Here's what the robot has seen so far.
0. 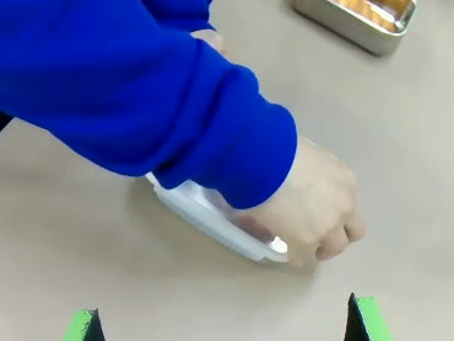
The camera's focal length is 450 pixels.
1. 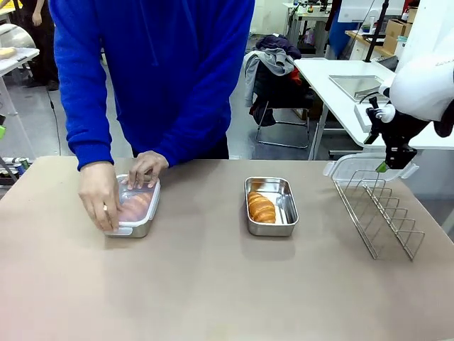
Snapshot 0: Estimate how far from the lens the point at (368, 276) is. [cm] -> 46.1 cm
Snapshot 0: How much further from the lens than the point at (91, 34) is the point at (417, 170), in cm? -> 29.1 cm
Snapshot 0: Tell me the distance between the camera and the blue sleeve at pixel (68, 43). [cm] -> 24.2 cm
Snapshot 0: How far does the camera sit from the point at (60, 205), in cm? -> 45.1 cm
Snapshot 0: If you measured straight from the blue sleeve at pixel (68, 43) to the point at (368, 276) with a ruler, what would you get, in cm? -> 38.0 cm
